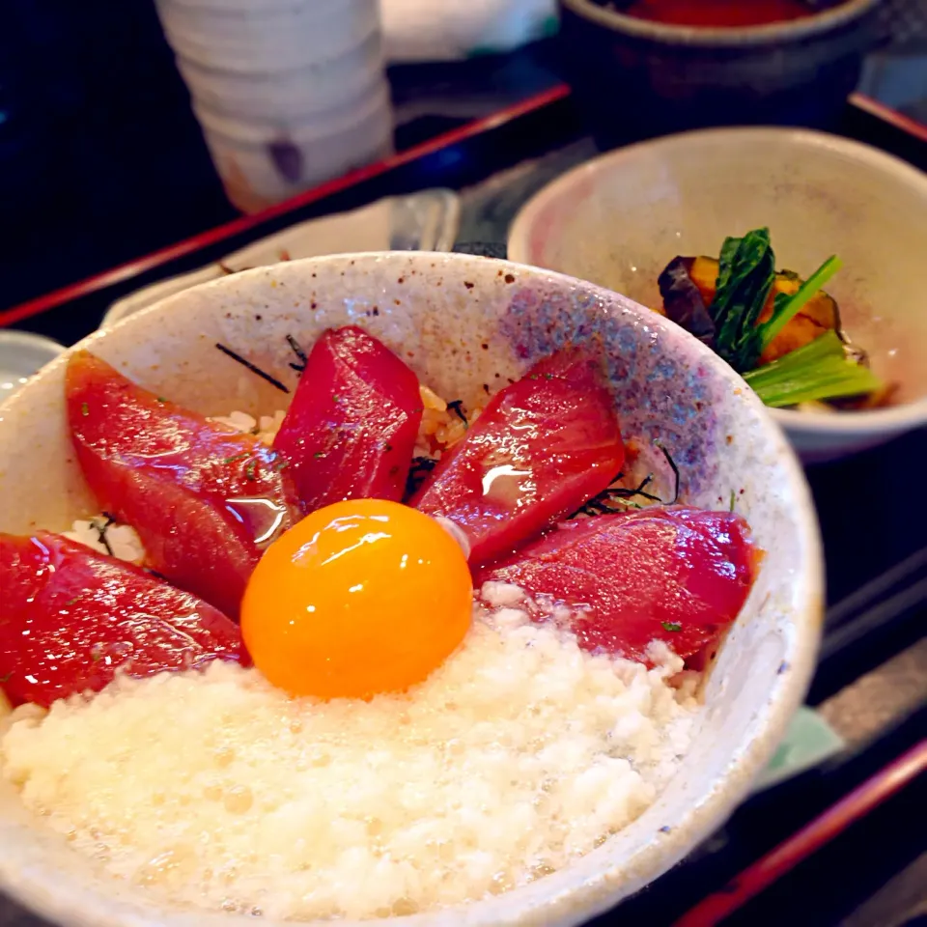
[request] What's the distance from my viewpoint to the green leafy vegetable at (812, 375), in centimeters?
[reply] 33.2 centimeters
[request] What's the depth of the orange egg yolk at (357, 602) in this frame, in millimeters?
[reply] 217 millimeters
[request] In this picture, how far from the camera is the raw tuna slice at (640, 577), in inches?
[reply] 8.7 inches
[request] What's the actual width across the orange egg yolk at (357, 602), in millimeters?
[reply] 40 millimeters
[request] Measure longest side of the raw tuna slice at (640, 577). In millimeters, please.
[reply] 49 millimeters
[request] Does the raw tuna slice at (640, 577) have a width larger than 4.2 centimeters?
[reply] nope
